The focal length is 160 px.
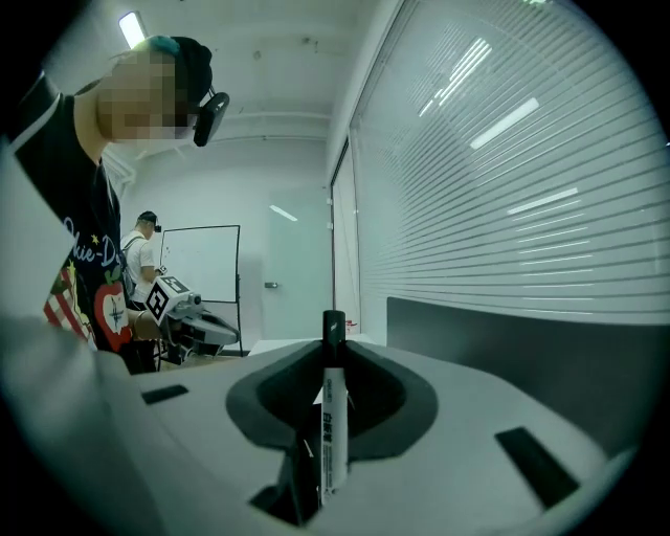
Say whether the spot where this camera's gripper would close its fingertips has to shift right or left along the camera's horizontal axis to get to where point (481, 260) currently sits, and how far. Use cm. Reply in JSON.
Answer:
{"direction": "right", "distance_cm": 32.5}

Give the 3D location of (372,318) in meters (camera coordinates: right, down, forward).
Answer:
(0.202, 0.279, 0.798)

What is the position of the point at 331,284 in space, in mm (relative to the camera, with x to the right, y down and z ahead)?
(-33, 227, 1947)

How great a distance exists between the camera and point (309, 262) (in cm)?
195.0

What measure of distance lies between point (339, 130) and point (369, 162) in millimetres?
955

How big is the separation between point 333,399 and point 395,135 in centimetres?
85.0

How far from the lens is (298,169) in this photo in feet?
6.628

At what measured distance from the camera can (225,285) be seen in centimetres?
157.9

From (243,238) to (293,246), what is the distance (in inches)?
27.69

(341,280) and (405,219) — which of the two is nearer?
(405,219)

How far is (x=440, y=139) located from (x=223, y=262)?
2.042 meters

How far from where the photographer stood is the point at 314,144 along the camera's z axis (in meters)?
2.079

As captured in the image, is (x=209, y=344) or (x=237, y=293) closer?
(x=209, y=344)

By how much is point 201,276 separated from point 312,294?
4.536ft

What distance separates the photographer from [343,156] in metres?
1.437

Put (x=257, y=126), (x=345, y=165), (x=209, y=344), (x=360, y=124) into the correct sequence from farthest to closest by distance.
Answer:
(x=257, y=126) → (x=345, y=165) → (x=360, y=124) → (x=209, y=344)

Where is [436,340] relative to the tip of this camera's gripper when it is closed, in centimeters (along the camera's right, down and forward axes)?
(27.2, 14.2, 24.0)

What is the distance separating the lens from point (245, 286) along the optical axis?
6.199 ft

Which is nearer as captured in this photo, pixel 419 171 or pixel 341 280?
pixel 419 171

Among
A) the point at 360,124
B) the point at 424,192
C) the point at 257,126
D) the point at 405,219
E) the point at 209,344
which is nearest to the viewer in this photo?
the point at 209,344

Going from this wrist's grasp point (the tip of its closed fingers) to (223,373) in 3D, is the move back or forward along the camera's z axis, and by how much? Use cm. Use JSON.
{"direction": "back", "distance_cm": 5.4}

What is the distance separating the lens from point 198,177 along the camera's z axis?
1.831m

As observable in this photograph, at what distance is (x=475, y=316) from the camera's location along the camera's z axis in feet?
0.807

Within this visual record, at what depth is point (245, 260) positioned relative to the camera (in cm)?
190.7

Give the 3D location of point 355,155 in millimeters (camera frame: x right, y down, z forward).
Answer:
(162, -835, 1045)

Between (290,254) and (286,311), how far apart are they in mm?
718

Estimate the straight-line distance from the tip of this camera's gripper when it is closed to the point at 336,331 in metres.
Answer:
0.012
